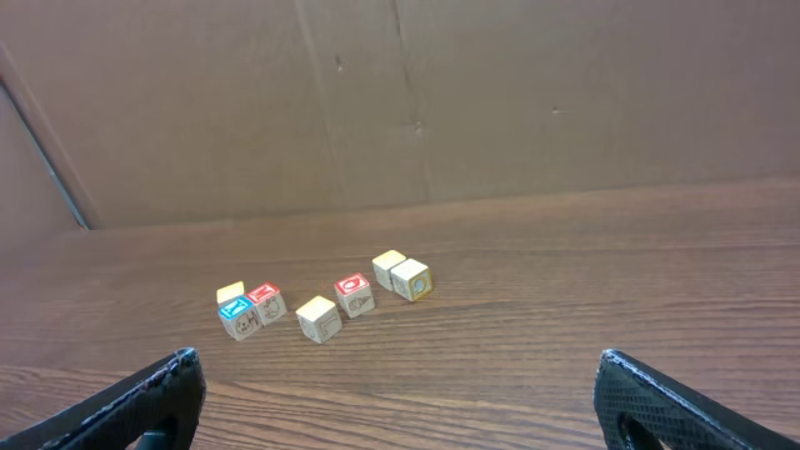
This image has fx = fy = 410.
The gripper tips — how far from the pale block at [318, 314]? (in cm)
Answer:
30.7 cm
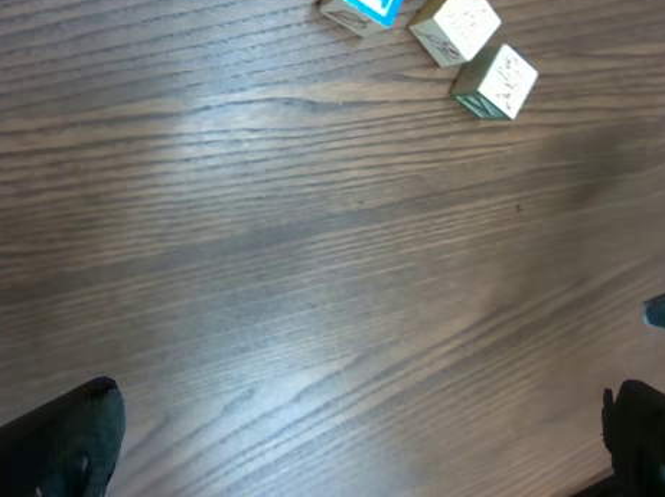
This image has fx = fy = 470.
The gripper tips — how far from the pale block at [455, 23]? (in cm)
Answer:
20.9 cm
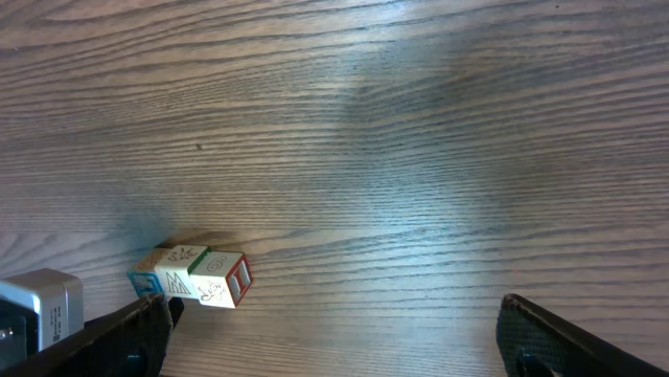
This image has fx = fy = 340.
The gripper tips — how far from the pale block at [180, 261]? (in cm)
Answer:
19.6 cm
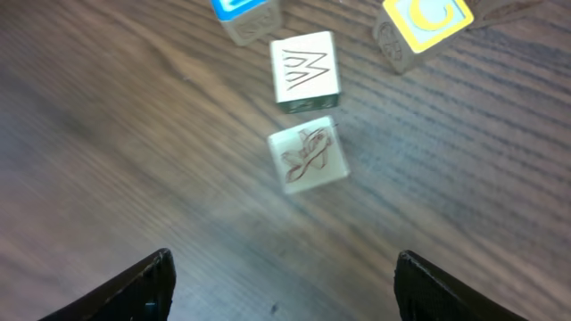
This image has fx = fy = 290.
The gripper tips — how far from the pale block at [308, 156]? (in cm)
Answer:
5.3 cm
